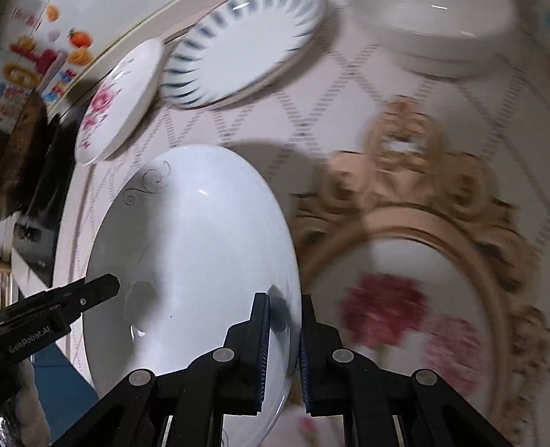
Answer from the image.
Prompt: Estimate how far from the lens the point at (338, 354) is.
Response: 7.4 cm

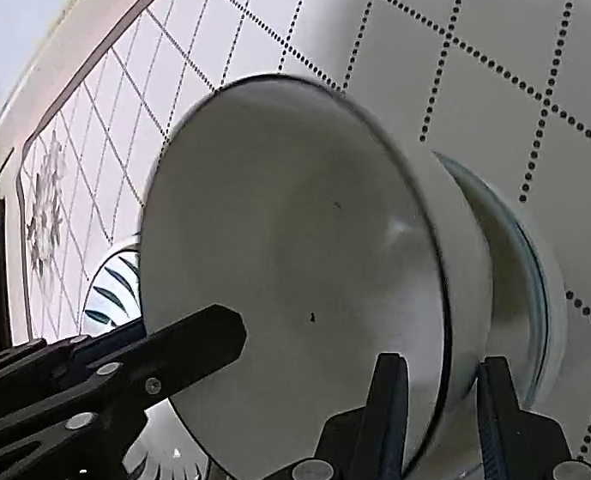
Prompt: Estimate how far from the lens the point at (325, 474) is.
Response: 7.8 cm

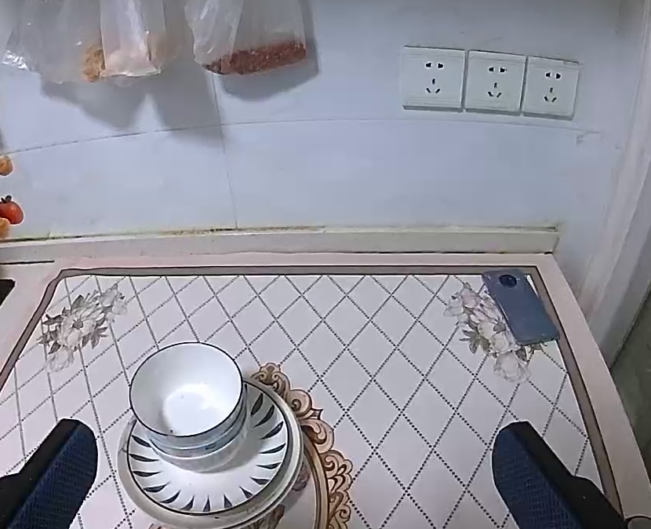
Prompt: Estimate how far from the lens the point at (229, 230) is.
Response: 80.8 cm

